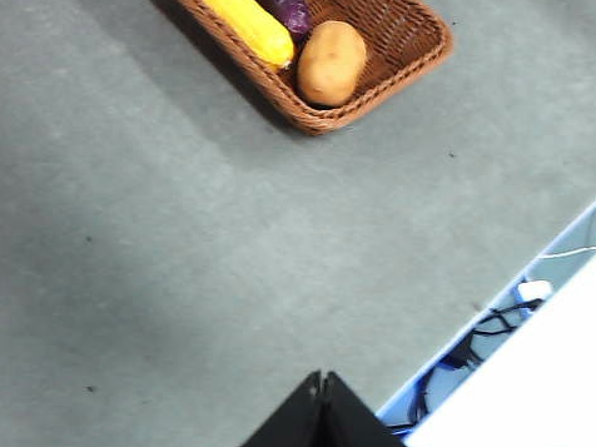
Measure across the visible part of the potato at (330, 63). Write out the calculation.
Real span ≈ 5.6 cm
Opposite edges: (302, 52), (359, 75)
Apparent span = sqrt((359 - 302)^2 + (75 - 52)^2) = 61 px
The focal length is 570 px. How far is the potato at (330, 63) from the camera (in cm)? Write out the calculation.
Depth = focal length * real span / apparent span = 570 * 5.6 / 61 = 52.3 cm
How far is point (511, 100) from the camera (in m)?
0.600
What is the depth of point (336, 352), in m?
0.452
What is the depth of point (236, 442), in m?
0.410
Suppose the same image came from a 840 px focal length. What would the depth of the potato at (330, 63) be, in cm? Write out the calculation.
Depth = focal length * real span / apparent span = 840 * 5.6 / 61 = 77.1 cm
